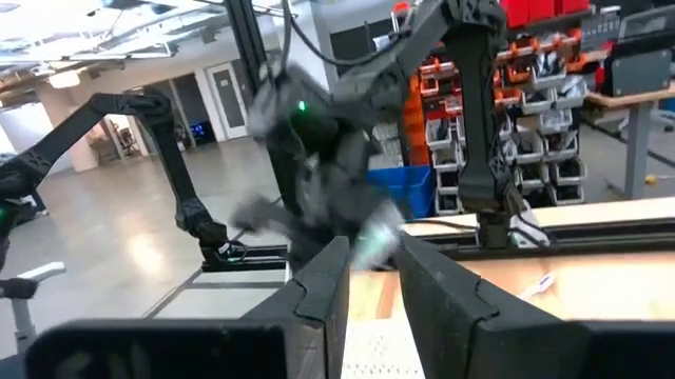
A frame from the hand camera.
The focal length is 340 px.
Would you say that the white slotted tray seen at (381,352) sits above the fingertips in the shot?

No.

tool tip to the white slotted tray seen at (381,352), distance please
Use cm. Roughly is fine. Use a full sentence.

The straight-line distance between the gripper tips and the white slotted tray seen at (381,352) is 40 centimetres.

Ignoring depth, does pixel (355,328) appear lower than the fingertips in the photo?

Yes.

